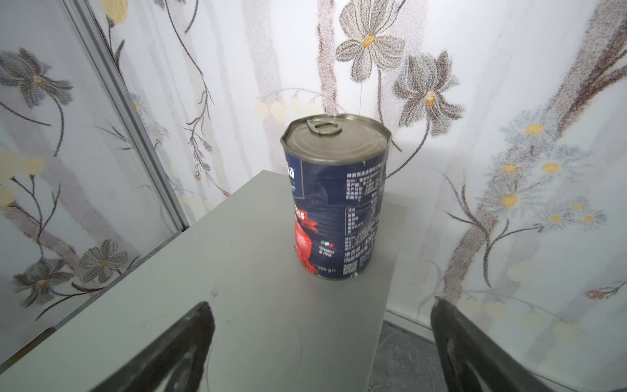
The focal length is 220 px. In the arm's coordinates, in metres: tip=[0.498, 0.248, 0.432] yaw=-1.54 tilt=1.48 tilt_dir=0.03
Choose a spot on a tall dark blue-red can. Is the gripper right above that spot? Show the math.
Tall dark blue-red can: pixel (335, 197)
Going straight down, the gripper lands at: (324, 385)
Offset right in the image ≈ 0.011 m
Offset up in the image ≈ 0.061 m
Image right, in the arm's axes = (cos(yaw), sin(yaw)) = (cos(-1.54), sin(-1.54)) = (0.031, -1.000)
Image up, in the arm's axes = (-sin(yaw), cos(yaw)) = (1.000, 0.031)
Move = offset right × image right + offset up × image up = 0.011 × (0.031, -1.000) + 0.061 × (1.000, 0.031) = (0.061, -0.009) m
New position = tip + move = (0.498, 0.248) + (0.061, -0.009) = (0.559, 0.239) m
Length of the move = √(0.061² + (-0.009)²) = 0.062 m
Lined up (within 0.02 m)? 0.062 ≥ 0.02, so no
